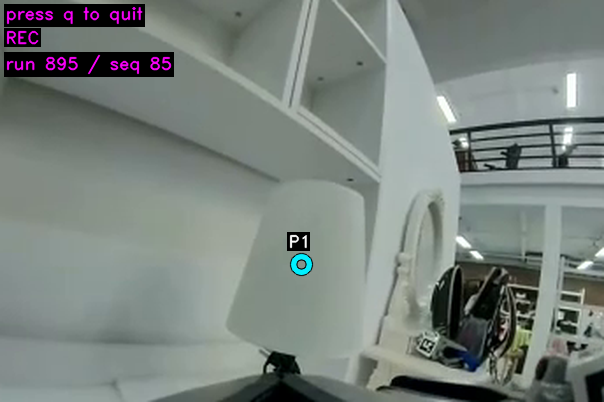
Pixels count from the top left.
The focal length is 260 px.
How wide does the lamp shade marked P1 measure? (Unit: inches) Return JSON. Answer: {"value_in": 5.2}
